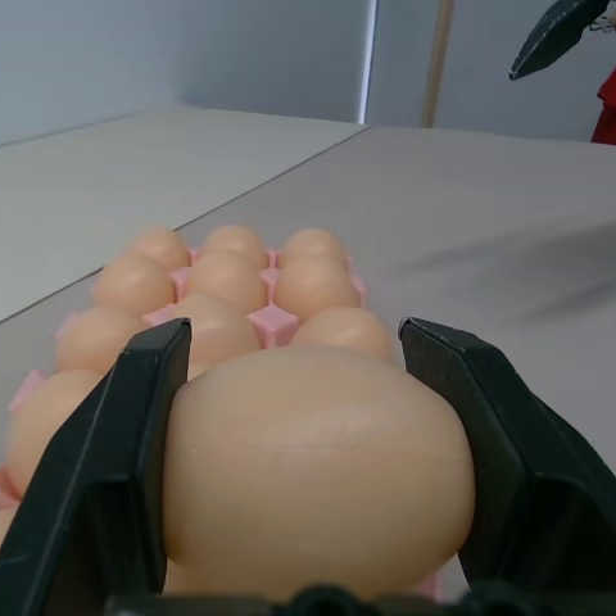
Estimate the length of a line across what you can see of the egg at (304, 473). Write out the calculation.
Physical size ≈ 4.2 cm
Edge pixels: (166, 473), (472, 473)
Size in pixels = 472 - 166 = 306 px
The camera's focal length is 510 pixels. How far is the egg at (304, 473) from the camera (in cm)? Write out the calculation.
Depth = focal length · physical size / size in pixels = 510 · 4.2 / 306 = 7.0 cm
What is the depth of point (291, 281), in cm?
22.7
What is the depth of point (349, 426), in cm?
6.7
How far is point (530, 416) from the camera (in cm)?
6.5
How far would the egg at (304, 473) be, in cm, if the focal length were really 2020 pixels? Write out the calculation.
Depth = focal length · physical size / size in pixels = 2020 · 4.2 / 306 = 27.7 cm
